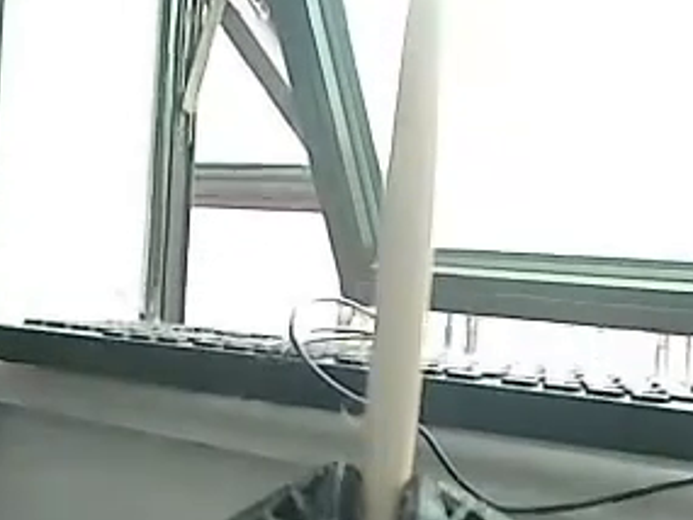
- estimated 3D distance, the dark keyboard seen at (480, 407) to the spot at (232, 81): 78 centimetres.
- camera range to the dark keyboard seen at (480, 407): 47 centimetres.
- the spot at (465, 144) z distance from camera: 90 centimetres.
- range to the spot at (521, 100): 86 centimetres.
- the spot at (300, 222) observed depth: 122 centimetres.
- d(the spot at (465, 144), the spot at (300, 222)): 36 centimetres.
